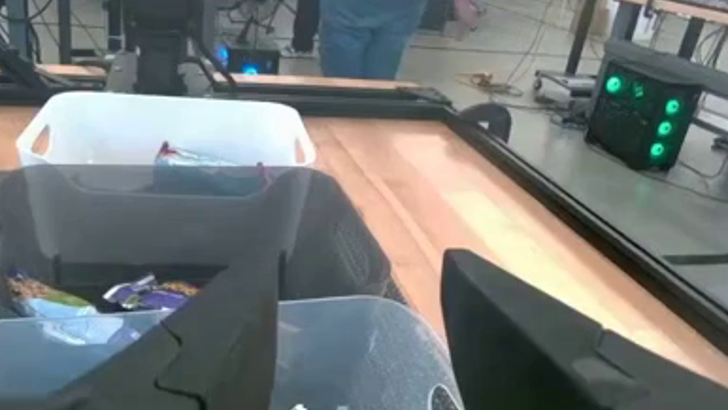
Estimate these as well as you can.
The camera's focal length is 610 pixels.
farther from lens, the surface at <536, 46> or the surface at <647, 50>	The surface at <536, 46>
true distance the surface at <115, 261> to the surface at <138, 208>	4.5 centimetres
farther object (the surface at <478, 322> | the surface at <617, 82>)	The surface at <617, 82>
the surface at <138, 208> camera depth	38.4 centimetres
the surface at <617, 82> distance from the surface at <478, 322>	405.1 centimetres
